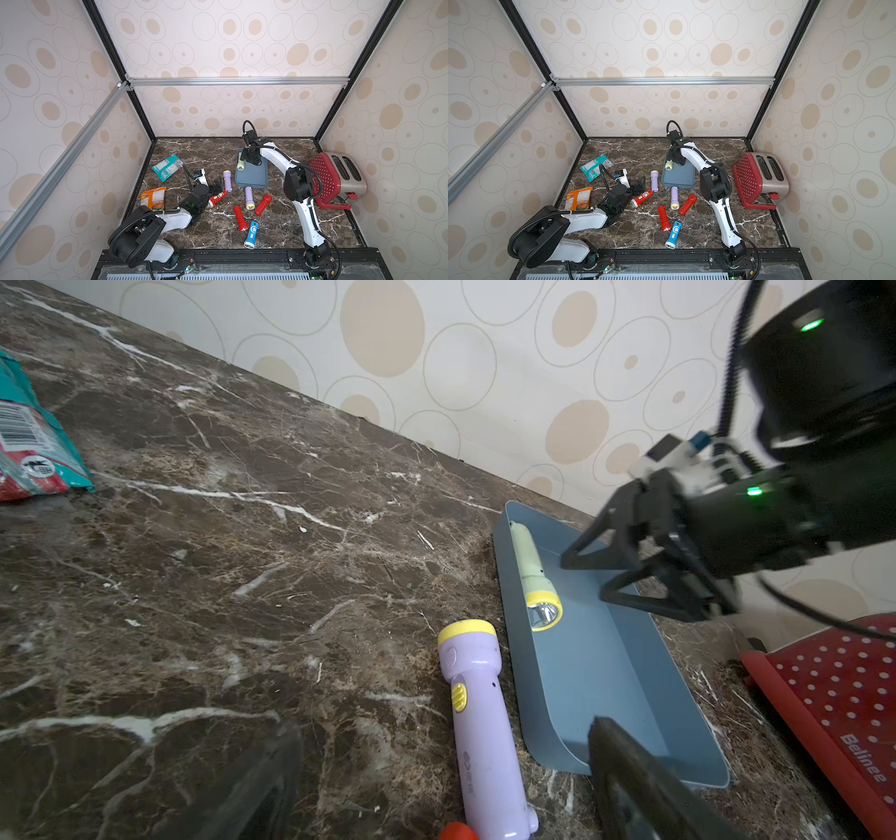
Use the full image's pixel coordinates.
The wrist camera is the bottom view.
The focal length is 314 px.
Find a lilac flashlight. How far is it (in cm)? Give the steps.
Pixel: (478, 716)
Edges: (455, 738), (510, 726)
Size in the image = √((510 − 455)² + (738 − 726)²) = 56 px
True size ≈ 3.6 cm
Distance from the camera = focal length × true size / size in the image = 314 × 3.6 / 56 = 20.2 cm
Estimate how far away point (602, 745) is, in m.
0.09
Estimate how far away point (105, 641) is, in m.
0.16
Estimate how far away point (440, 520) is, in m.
0.37
